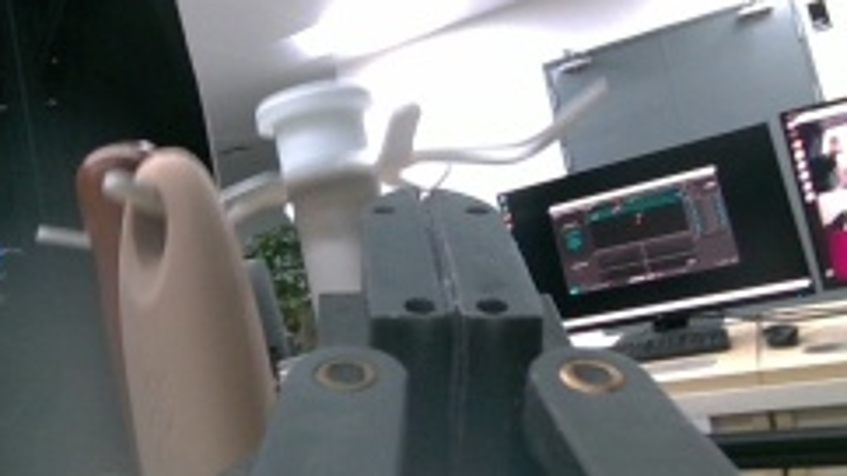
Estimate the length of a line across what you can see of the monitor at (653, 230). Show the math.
Actual span ≈ 36.3 cm
Edge pixels: (634, 157), (678, 323)
Span in pixels = √((678 − 634)² + (323 − 157)²) = 172 px
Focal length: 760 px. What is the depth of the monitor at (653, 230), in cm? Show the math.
Depth = focal length × actual span / span in pixels = 760 × 36.3 / 172 = 160.4 cm
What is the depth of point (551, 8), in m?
4.28
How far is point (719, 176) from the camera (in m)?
1.54
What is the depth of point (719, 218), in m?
1.55
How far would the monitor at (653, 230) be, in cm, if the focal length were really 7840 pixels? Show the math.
Depth = focal length × actual span / span in pixels = 7840 × 36.3 / 172 = 1654.6 cm
